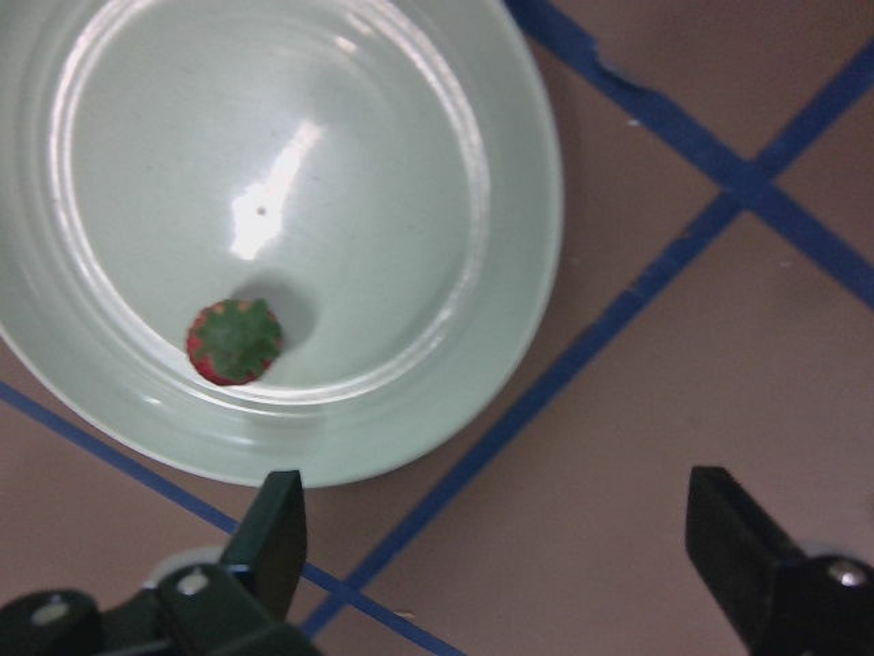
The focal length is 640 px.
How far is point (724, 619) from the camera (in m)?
0.270
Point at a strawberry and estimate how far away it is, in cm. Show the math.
Pixel: (235, 335)
Opposite edges: (186, 342), (282, 342)
Apparent span = 282 - 186 = 96 px
Physical span ≈ 3.1 cm
Depth = focal length * physical span / apparent span = 640 * 3.1 / 96 = 20.7 cm
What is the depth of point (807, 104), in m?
0.179
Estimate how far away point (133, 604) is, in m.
0.101
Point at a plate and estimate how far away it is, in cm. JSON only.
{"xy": [337, 160], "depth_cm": 20.0}
